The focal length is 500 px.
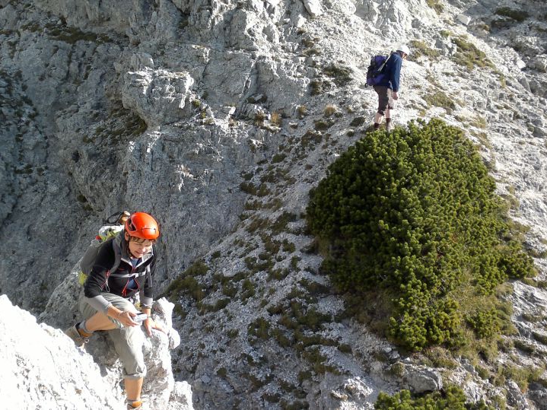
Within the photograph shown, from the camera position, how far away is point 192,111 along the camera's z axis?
24195 millimetres

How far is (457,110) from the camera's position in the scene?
74.4 ft

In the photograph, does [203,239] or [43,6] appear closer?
[203,239]

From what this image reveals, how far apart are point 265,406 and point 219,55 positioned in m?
18.5

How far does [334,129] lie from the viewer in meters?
21.2

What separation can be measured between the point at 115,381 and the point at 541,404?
10536 mm

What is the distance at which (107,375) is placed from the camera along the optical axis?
937 cm

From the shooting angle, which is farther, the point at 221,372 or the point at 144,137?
the point at 144,137

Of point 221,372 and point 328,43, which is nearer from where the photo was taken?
point 221,372

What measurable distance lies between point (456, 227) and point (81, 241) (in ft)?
65.5

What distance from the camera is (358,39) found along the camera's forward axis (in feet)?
87.8

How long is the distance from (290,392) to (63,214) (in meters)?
20.7

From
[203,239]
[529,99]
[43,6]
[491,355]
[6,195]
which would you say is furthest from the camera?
[43,6]

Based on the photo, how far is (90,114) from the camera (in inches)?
1208

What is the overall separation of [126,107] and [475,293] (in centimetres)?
1996

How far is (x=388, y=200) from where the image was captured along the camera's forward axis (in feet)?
49.9

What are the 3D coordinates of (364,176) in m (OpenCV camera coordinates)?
(2.97, -0.92, 16.19)

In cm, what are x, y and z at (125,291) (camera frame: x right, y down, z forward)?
(-262, 154, 877)

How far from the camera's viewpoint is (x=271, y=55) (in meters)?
25.6

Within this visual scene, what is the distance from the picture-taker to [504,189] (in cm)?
1857

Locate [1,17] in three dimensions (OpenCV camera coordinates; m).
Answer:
(-21.30, -14.69, 38.47)

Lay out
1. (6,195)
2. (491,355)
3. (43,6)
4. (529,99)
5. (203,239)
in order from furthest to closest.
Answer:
(43,6) > (6,195) > (529,99) > (203,239) > (491,355)

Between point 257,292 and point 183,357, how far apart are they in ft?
10.1
